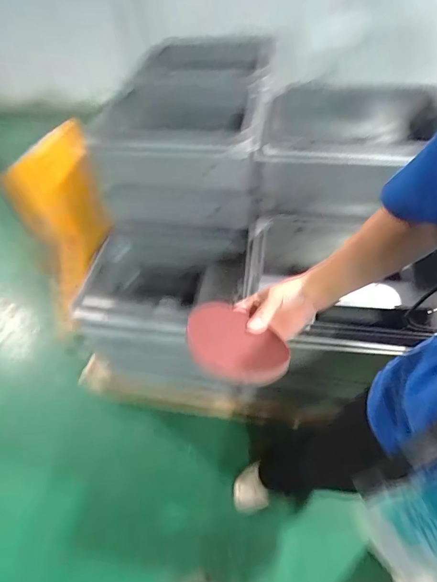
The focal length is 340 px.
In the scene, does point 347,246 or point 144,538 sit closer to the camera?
point 347,246

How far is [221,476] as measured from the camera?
3.719 ft

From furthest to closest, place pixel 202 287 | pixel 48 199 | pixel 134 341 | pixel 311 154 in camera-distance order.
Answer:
pixel 48 199 → pixel 202 287 → pixel 134 341 → pixel 311 154

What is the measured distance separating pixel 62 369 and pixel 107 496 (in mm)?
539

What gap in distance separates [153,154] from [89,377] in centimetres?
80.0

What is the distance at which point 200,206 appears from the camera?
939mm

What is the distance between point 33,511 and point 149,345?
3.222 ft

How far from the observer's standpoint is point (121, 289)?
115.3 centimetres

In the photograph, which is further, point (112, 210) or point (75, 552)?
point (75, 552)

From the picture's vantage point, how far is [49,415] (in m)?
1.39

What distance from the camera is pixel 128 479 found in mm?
1377

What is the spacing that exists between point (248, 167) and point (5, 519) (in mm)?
1519

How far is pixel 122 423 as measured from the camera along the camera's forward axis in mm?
1413

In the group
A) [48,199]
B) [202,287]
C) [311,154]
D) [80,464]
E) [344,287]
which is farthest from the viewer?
[80,464]

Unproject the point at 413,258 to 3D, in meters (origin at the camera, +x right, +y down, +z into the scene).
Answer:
(0.235, -0.039, 0.407)

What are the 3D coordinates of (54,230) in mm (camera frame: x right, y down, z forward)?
(-567, -209, 1170)

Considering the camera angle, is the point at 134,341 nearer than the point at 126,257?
Yes

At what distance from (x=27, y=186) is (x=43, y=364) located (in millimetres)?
727

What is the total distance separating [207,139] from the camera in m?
0.81

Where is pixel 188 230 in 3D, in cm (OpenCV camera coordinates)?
(-9.0, -18.0, 100.4)

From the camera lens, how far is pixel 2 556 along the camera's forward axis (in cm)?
120.6

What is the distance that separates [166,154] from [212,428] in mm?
906

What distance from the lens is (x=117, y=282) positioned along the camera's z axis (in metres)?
1.13
